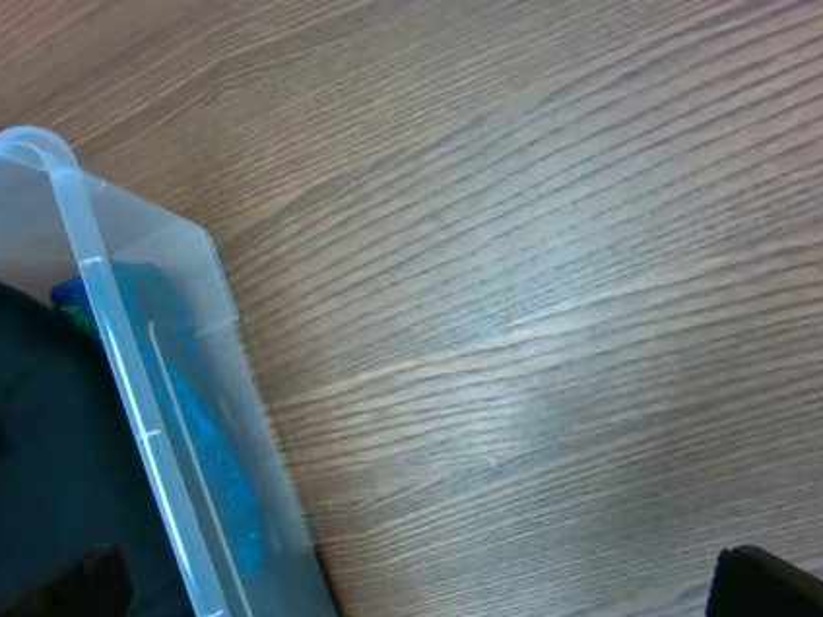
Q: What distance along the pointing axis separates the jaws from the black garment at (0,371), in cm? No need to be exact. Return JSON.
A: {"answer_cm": 21}
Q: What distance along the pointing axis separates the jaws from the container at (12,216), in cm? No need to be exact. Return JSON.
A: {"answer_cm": 26}
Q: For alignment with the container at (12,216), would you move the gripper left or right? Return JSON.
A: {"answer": "left"}
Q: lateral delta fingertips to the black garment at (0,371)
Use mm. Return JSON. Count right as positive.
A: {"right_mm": -211}
